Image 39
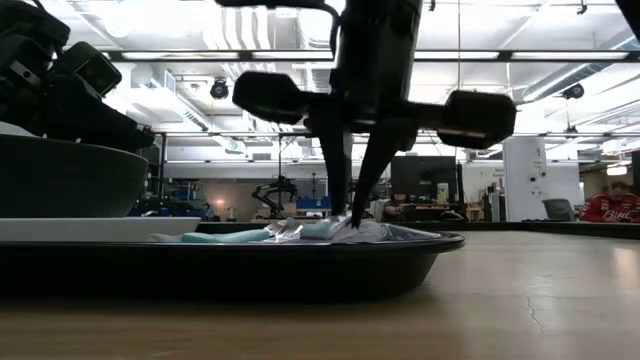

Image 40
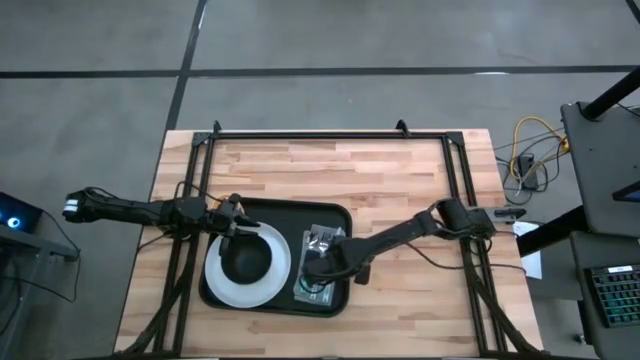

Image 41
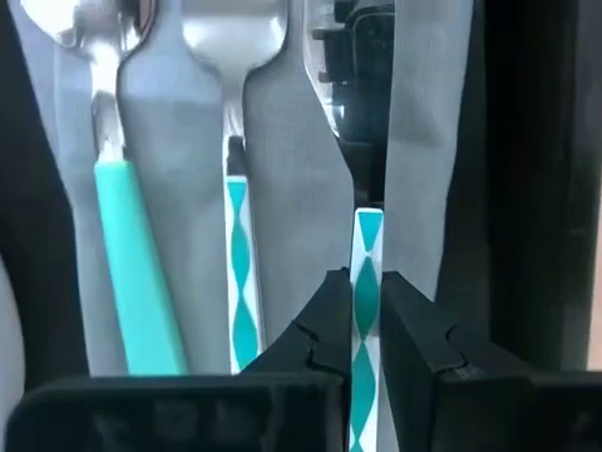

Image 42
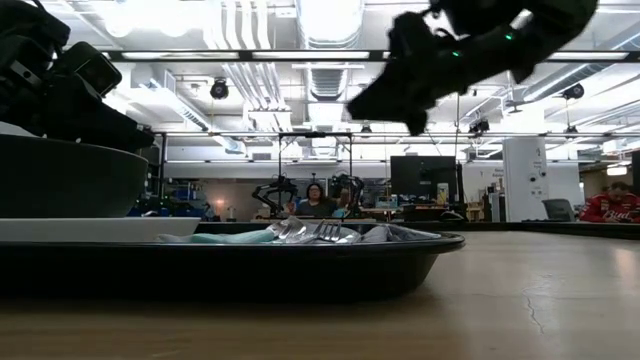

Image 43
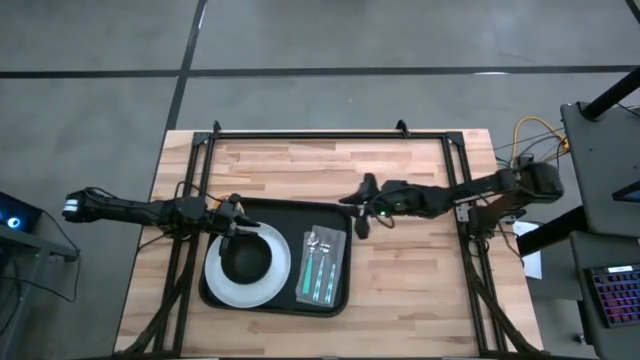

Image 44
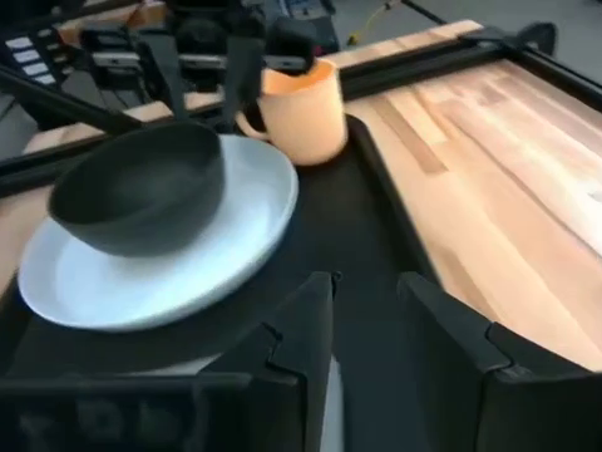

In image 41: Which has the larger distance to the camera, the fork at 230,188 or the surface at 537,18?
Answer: The fork at 230,188.
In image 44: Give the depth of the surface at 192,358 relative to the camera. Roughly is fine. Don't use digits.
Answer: Two hundred ninety-nine millimetres.
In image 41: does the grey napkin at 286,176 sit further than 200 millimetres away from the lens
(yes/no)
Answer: No.
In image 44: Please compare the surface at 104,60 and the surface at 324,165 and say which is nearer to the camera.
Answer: The surface at 104,60.
